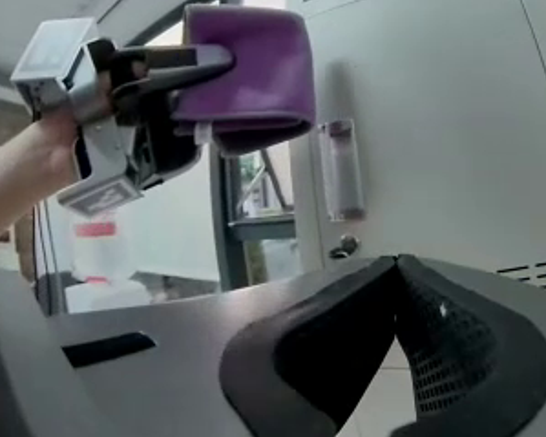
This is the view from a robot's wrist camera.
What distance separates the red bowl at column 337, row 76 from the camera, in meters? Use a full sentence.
No red bowl in view, so I can't say.
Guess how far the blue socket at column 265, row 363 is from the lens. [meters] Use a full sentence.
I can't answer that: there isn't a blue socket in the photo.
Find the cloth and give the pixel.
column 254, row 77
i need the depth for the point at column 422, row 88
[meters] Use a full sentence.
The distance between the camera and the point at column 422, row 88 comes out to 0.214 metres.
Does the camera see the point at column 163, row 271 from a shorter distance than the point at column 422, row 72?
Nope
